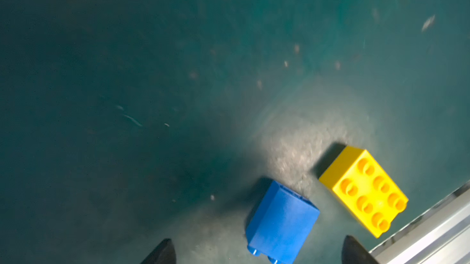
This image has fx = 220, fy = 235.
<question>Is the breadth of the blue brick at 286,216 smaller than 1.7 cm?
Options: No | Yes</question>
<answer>No</answer>
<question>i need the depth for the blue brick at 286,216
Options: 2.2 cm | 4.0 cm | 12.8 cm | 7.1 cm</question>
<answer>12.8 cm</answer>
